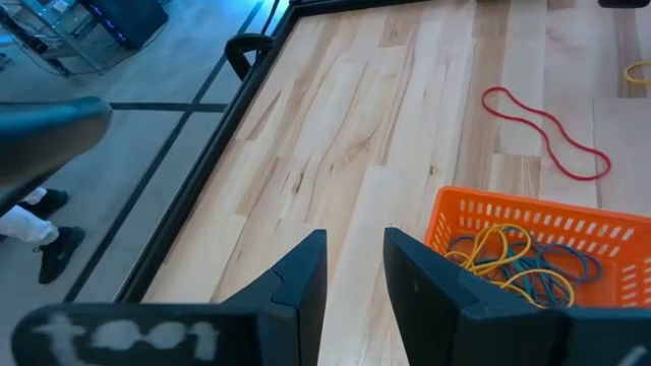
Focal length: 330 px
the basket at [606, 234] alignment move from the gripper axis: right by 19.7 centimeters, down by 6.1 centimeters
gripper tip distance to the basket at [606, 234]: 23.9 centimeters
